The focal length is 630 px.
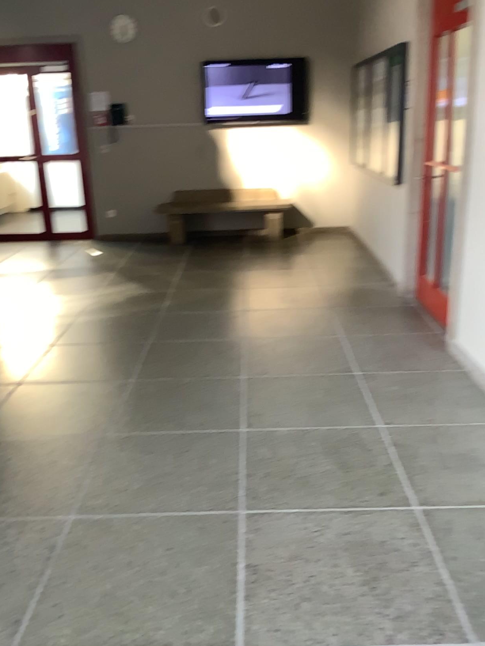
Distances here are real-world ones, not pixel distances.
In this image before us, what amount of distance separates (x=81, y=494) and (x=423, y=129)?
12.0 ft

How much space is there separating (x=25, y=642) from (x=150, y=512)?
0.70 m

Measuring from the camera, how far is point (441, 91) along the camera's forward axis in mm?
4447

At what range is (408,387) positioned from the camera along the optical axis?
3.57 meters

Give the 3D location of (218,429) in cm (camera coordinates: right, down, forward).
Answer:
(-12, 54, 318)

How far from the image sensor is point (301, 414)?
3.30 metres

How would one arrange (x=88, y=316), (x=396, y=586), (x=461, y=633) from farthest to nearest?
(x=88, y=316), (x=396, y=586), (x=461, y=633)

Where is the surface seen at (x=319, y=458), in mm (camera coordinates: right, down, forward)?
(350, 619, 2871)

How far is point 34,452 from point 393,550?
5.64ft

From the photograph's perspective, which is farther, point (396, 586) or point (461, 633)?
point (396, 586)

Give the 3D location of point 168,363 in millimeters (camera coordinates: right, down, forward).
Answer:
(-474, 261, 4011)

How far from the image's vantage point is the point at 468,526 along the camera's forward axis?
2.37 metres

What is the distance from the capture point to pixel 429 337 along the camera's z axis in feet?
14.3

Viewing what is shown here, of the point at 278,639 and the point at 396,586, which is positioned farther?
the point at 396,586

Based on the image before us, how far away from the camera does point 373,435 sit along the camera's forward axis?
305 cm

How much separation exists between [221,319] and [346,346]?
105 centimetres

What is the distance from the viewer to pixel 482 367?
355 cm

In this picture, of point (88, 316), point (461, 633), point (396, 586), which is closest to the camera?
point (461, 633)

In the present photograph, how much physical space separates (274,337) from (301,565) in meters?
2.32

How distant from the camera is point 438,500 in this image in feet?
8.30

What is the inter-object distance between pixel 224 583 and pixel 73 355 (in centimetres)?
243

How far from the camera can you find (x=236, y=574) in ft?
7.13
